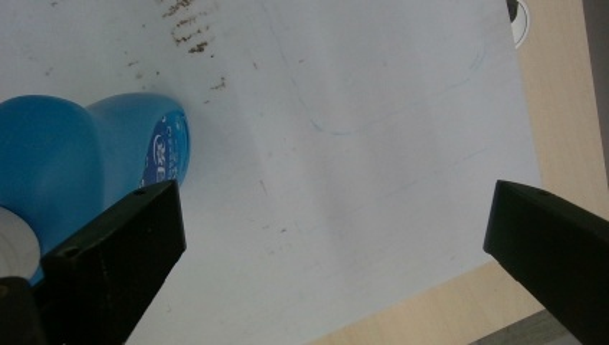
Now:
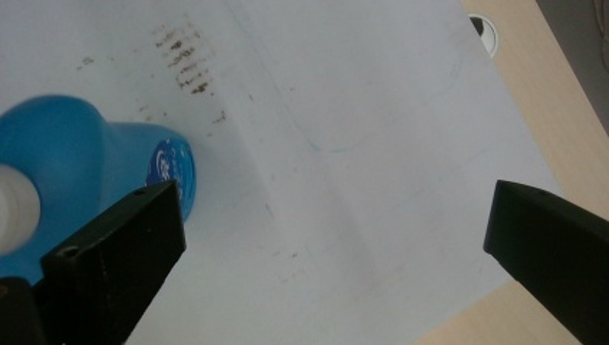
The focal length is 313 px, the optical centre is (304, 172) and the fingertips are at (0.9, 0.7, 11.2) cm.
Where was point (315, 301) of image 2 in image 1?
[298, 272]
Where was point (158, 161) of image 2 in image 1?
[155, 148]
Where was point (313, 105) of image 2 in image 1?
[322, 82]
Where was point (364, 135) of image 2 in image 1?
[369, 121]
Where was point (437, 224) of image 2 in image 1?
[424, 215]
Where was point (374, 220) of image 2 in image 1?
[364, 205]
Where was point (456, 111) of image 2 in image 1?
[466, 105]
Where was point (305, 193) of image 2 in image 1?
[301, 172]
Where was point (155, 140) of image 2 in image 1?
[152, 122]
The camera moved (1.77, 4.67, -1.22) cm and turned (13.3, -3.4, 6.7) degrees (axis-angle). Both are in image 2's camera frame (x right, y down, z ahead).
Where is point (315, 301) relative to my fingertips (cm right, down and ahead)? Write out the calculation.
Match in image 1: (298, 272)
Lens distortion: small
With the camera's turn undone = (298, 272) rotated by (-13.3, 3.4, -6.7) degrees = (335, 359)
Shift in y = 359 - 301 = 58 px
Pixels from centre = 359 - 172 = 187 px
Depth = (focal length * move down - pixels from centre * move ahead) / shift = (313 * 4.67 - 187 * (-1.22)) / 58 = (1461.71 - (-228.14)) / 58 = 1689.85 / 58 = 29.1 cm
Right of the camera = (x - centre x) * depth / focal length = (315 - 304) * 29.1 / 313 = 1.0 cm
Down from the camera = (y - centre y) * depth / focal length = (301 - 172) * 29.1 / 313 = 12.0 cm
From the fingertips = (right, down, depth) - fingertips = (1.0, 12.0, 29.1) - (0.9, 0.7, 11.2) = (0.1, 11.3, 17.9) cm
Is that point where the fingertips would close? no
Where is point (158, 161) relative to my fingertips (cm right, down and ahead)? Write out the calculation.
Match in image 1: (155, 148)
Lens distortion: small
With the camera's turn undone = (155, 148) rotated by (-13.3, 3.4, -6.7) degrees = (178, 237)
Shift in y = 237 - 161 = 76 px
Pixels from centre = 237 - 172 = 65 px
Depth = (focal length * move down - pixels from centre * move ahead) / shift = (313 * 4.67 - 65 * (-1.22)) / 76 = (1461.71 - (-79.3)) / 76 = 1541.01 / 76 = 20.3 cm
Right of the camera = (x - centre x) * depth / focal length = (158 - 304) * 20.3 / 313 = -9.5 cm
Down from the camera = (y - centre y) * depth / focal length = (161 - 172) * 20.3 / 313 = -0.7 cm
From the fingertips = (right, down, depth) - fingertips = (-9.5, -0.7, 20.3) - (0.9, 0.7, 11.2) = (-10.4, -1.4, 9.1) cm
Is that point where the fingertips would close? no
